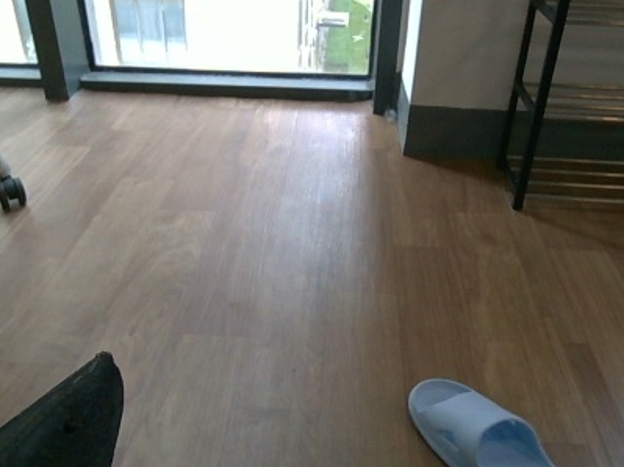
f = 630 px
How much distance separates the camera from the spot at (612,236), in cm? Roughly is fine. 108 centimeters
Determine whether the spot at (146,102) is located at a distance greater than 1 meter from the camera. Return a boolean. True
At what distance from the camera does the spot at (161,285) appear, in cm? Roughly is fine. 95 centimeters
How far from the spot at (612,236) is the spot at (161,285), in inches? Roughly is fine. 30 inches
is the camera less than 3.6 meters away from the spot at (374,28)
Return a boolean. True
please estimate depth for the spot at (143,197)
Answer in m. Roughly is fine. 1.21 meters
